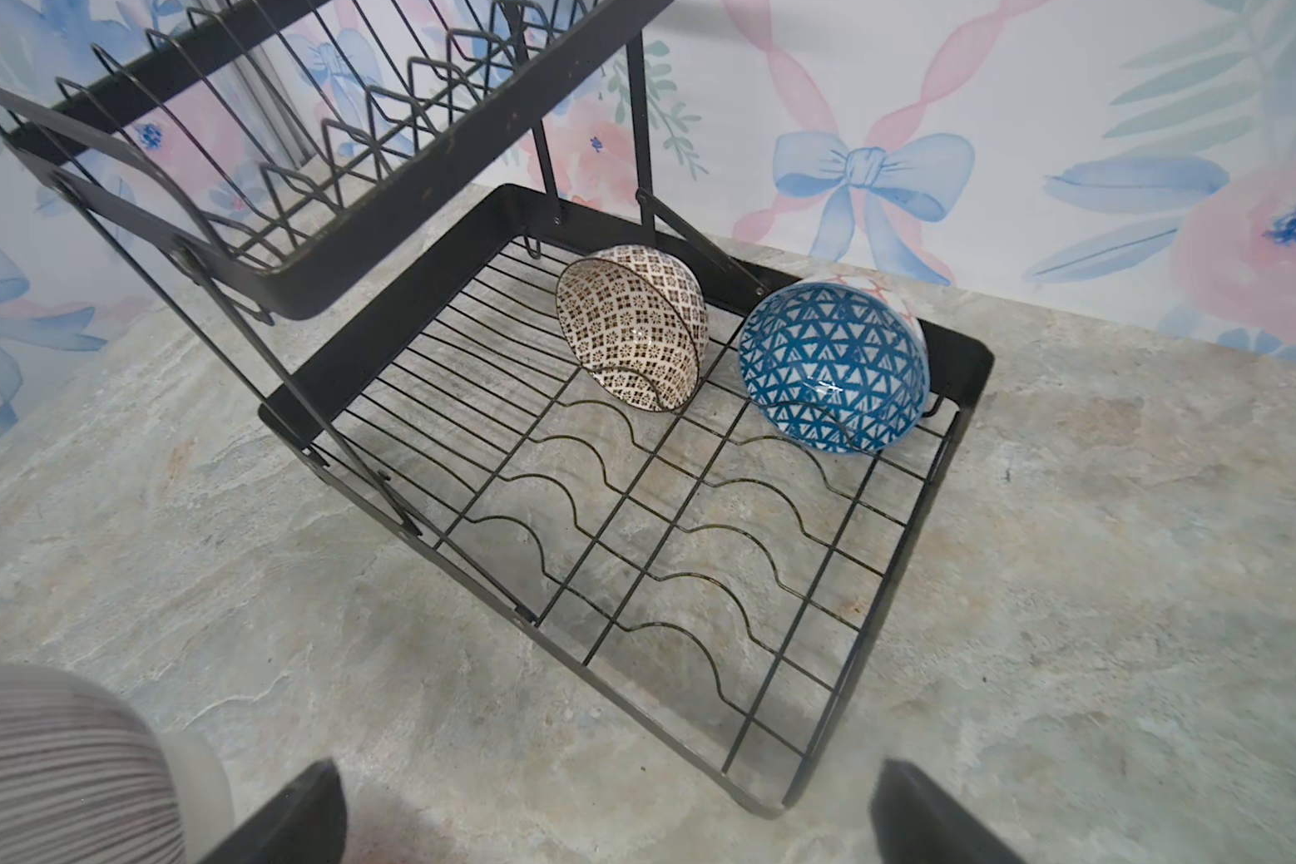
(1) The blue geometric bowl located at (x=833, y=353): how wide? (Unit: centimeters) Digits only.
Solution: 11.5
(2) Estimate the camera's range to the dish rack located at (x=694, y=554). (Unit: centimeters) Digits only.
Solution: 36.2
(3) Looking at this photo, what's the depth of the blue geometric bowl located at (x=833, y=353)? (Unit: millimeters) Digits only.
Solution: 345
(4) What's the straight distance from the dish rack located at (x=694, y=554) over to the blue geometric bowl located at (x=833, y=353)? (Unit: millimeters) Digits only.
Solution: 146
